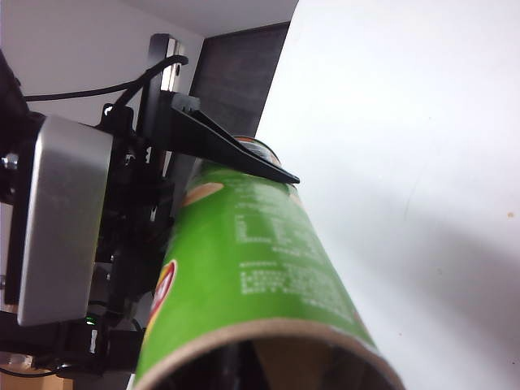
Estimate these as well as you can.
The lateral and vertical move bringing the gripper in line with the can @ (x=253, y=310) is 0.2 in to the right and 0.3 in up.
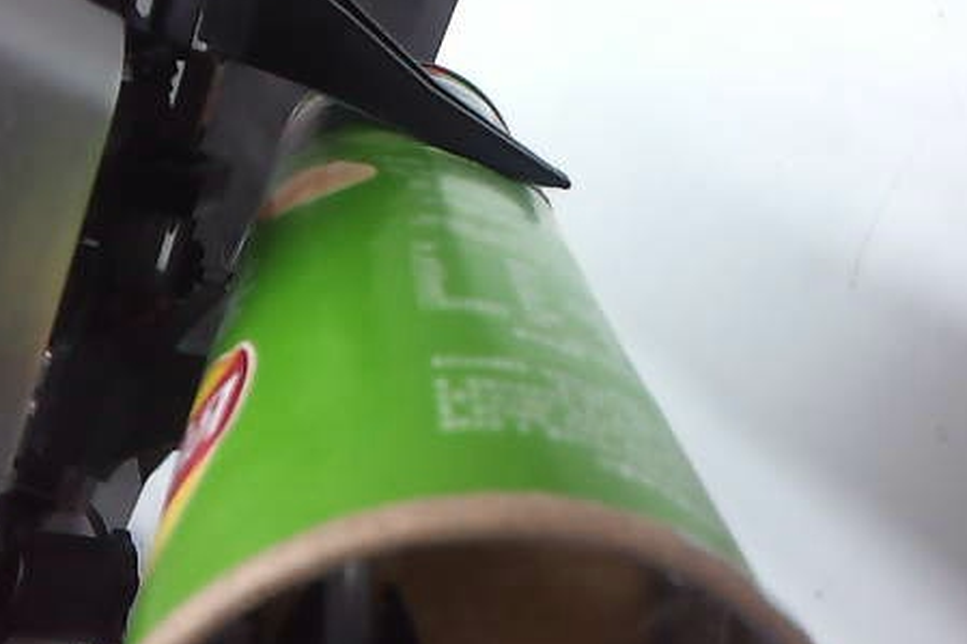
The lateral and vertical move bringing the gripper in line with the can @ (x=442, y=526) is 0.4 in to the right and 0.5 in up.
